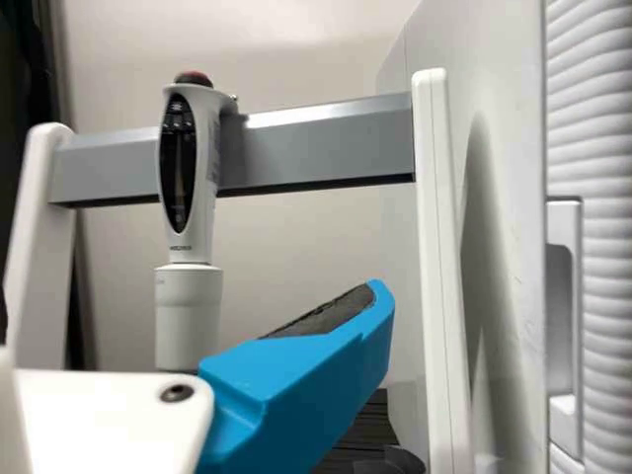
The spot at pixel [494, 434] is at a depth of 25 cm.
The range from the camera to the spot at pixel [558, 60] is 17 cm.
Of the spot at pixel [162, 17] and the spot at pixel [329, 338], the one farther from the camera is the spot at pixel [162, 17].
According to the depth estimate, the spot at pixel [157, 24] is 92 cm from the camera.
